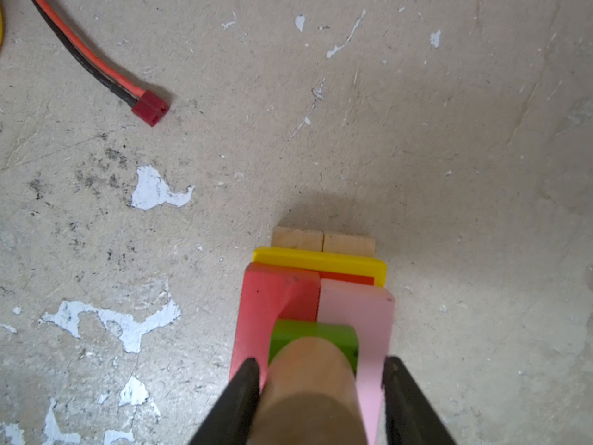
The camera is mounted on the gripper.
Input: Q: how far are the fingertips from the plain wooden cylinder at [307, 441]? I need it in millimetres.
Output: 22
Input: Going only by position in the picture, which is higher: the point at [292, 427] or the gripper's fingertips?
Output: the gripper's fingertips
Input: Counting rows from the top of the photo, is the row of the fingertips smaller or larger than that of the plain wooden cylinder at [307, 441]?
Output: smaller
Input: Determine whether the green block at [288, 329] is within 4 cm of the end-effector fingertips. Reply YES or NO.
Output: YES
